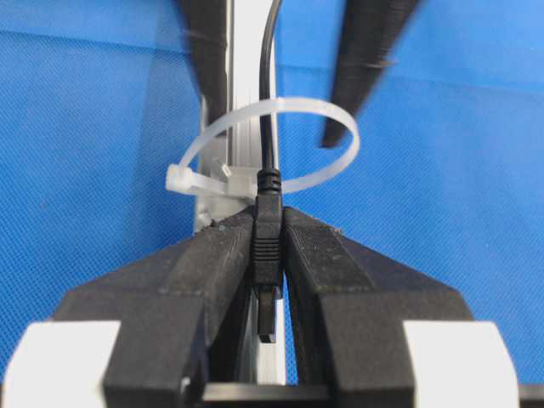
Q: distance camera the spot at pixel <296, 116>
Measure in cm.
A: About 24.3 cm
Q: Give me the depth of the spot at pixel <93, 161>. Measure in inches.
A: About 8.3 in
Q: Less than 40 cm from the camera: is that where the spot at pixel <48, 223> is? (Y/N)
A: Y
